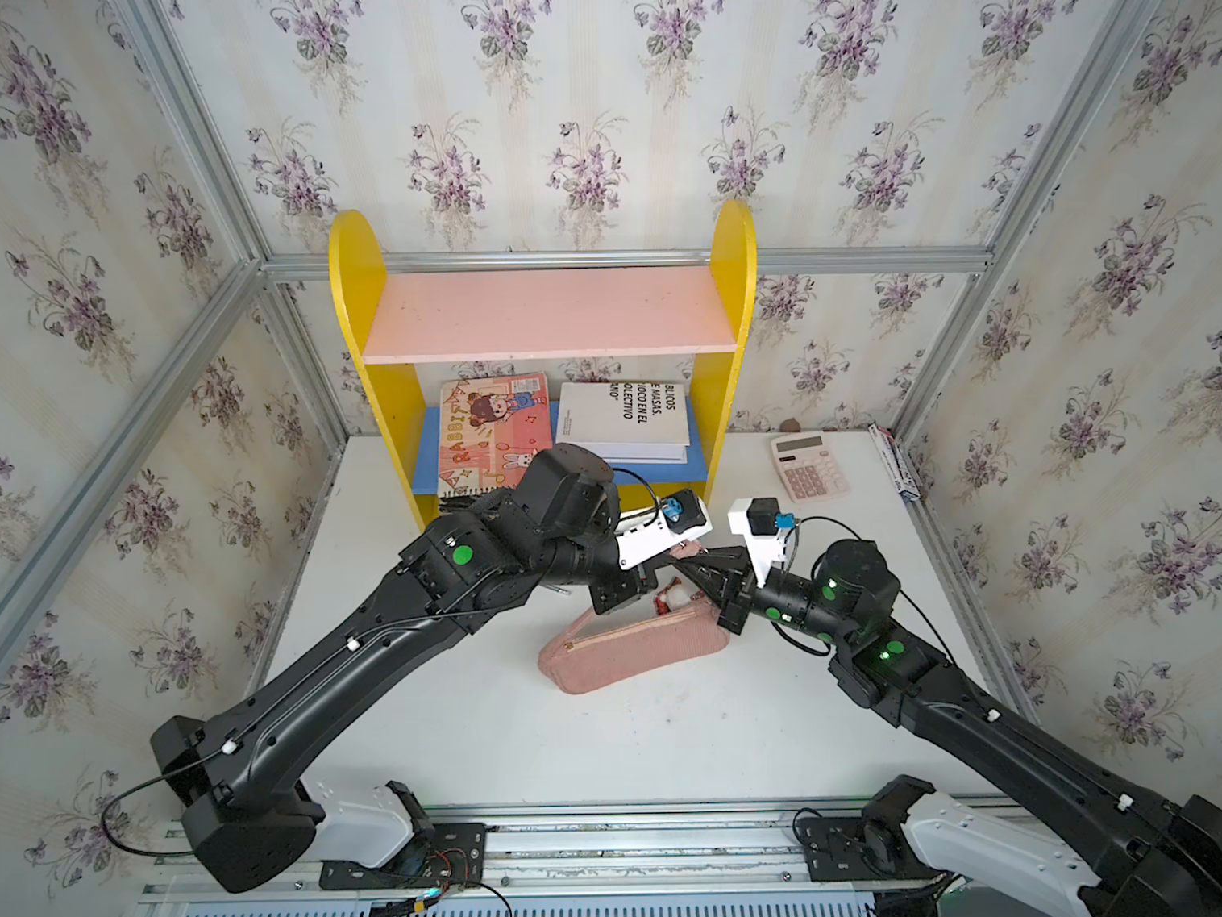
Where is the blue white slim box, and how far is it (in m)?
(894, 455), 1.200 m
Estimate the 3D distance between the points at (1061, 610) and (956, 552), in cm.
23.9
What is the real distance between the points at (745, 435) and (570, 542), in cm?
83.5
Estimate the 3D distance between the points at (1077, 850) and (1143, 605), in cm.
46.3
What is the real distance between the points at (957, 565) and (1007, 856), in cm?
65.1
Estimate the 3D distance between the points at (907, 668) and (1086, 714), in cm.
50.0
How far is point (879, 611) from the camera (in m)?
0.552
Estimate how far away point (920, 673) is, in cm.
54.9
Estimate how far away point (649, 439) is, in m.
0.968
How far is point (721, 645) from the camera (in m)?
0.807
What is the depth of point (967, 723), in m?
0.504
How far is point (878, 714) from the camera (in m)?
0.577
